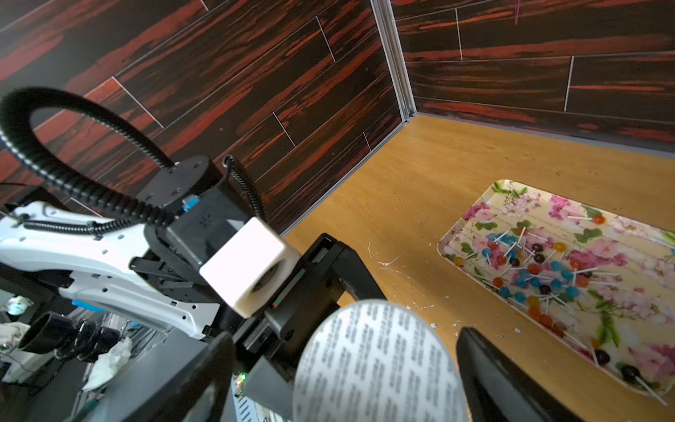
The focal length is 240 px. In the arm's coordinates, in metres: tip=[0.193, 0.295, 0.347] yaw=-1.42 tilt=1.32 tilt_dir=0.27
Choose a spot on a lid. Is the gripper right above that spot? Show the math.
Lid: pixel (376, 361)
Spot straight below the gripper: (343, 343)
Offset right in the picture: about 0.016 m
Offset up in the picture: about -0.009 m
Picture right, in the arm's axes = (cos(yaw), sin(yaw)) = (cos(-1.42), sin(-1.42)) = (0.150, -0.989)
Picture up, in the arm's axes = (-sin(yaw), cos(yaw)) = (0.989, 0.150)
Move = offset right * picture right + offset up * picture up = 0.016 * (0.150, -0.989) + (-0.009) * (0.989, 0.150) = (-0.007, -0.017) m
Goal = tip + move = (0.193, 0.295) + (-0.007, -0.017) = (0.186, 0.278) m
Length of the move = sqrt((-0.007)^2 + (-0.017)^2) = 0.018 m
Lined up (within 0.02 m)? 0.018 < 0.02, so yes
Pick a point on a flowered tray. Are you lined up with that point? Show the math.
Flowered tray: pixel (452, 234)
Spot straight below the gripper: (343, 343)
Offset right in the picture: about 0.092 m
Offset up in the picture: about 0.284 m
Picture right, in the arm's axes = (cos(yaw), sin(yaw)) = (cos(-1.42), sin(-1.42)) = (0.150, -0.989)
Picture up, in the arm's axes = (-sin(yaw), cos(yaw)) = (0.989, 0.150)
Move = offset right * picture right + offset up * picture up = 0.092 * (0.150, -0.989) + 0.284 * (0.989, 0.150) = (0.295, -0.048) m
Goal = tip + move = (0.193, 0.295) + (0.295, -0.048) = (0.488, 0.247) m
Length of the move = sqrt(0.295^2 + (-0.048)^2) = 0.299 m
Lined up (within 0.02 m)? 0.299 >= 0.02, so no
